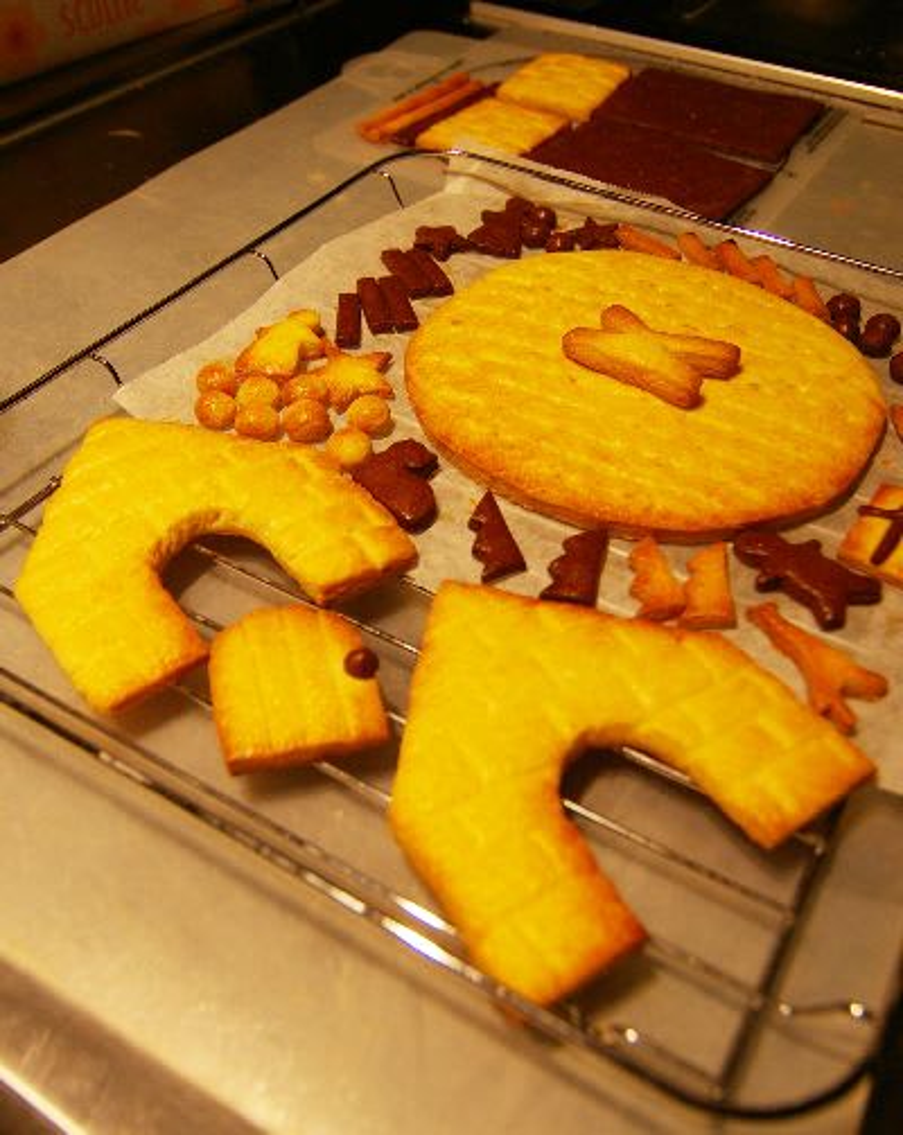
**Test: the arch-shaped cookie at pixel (549, 716) width greater than 7 inches? Reply YES or NO.**
NO

**Length of the large round cookie at pixel (624, 427)? No need to be exact.**
about 6 inches

**whats closer to the camera the arch-shaped cookie at pixel (549, 716) or the square cookie piece at pixel (653, 165)**
the arch-shaped cookie

**What's the range from the camera to the large round cookie at pixel (624, 427)? No need to be exact.**
about 21 inches

